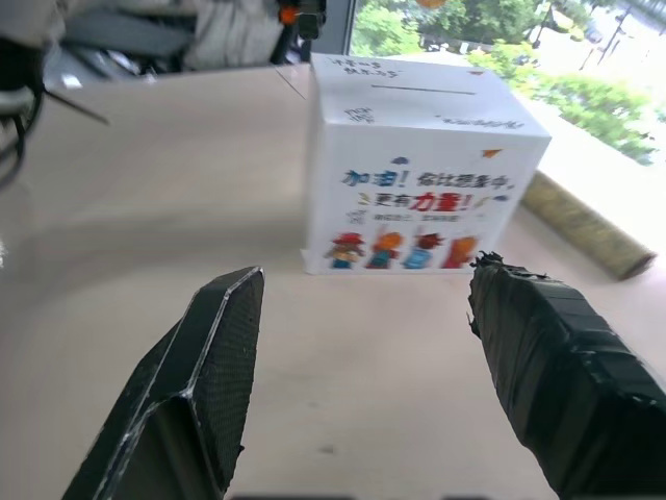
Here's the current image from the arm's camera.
Prompt: From where the camera sits, does the spot at (x=573, y=244) lie nearer than the spot at (x=349, y=107)?
Response: no

Prompt: From where the camera sits, does the spot at (x=440, y=254) lie nearer than the spot at (x=147, y=366)?
Response: no

Prompt: From where the camera sits, does the spot at (x=45, y=31) lie nearer than the spot at (x=561, y=336)?
Response: no

Prompt: What's the distance to the spot at (x=235, y=375) from the camera position (inches)? Just the number.
Response: 3.0

Prompt: Kindly provide the distance between the spot at (x=235, y=375) and the spot at (x=147, y=366). (Unit: inches) Just the number.
Response: 0.7

Prompt: I'd like to know the distance between the spot at (x=573, y=244) and the spot at (x=440, y=254). (Unit: inches) Just the number.
Response: 6.4

